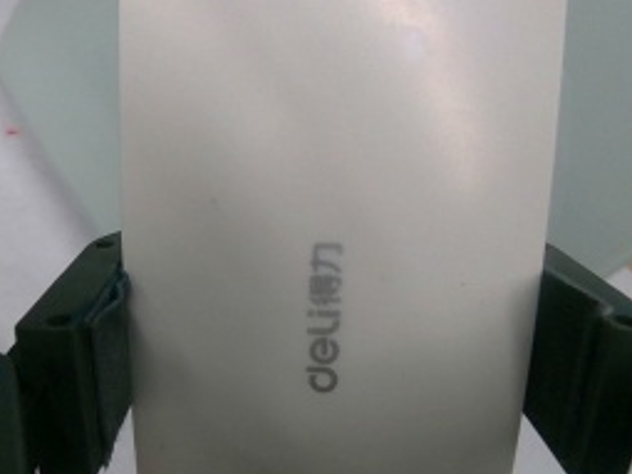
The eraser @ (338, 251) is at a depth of 0.082 m.
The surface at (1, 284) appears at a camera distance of 0.171 m.
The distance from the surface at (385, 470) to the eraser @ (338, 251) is 0.037 m.
